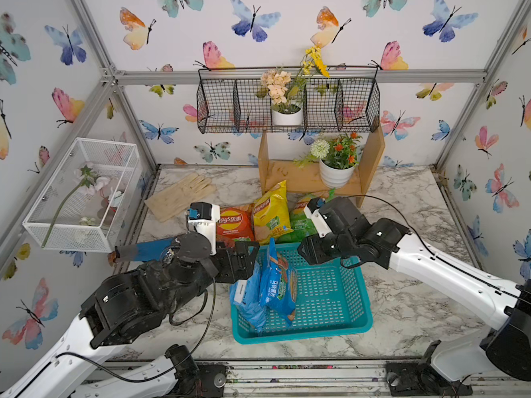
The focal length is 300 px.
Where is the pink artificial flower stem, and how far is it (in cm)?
(89, 181), 76.1 cm
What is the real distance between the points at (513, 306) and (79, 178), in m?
0.907
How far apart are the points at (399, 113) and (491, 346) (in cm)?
82.5
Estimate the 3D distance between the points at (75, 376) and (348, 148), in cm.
84.7
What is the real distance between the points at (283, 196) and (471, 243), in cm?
68.5
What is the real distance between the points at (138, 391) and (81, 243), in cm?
33.4
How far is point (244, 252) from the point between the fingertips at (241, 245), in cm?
9.7
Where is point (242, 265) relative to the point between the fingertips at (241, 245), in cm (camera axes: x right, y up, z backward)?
1.6, -2.0, 9.4
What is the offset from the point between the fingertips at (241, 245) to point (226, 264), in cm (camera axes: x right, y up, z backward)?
-1.0, -1.6, 10.7
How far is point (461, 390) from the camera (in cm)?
73.6
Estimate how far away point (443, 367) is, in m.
0.614
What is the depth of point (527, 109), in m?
0.819
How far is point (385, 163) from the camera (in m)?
1.239
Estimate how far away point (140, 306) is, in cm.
39.3
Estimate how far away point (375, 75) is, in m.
0.931
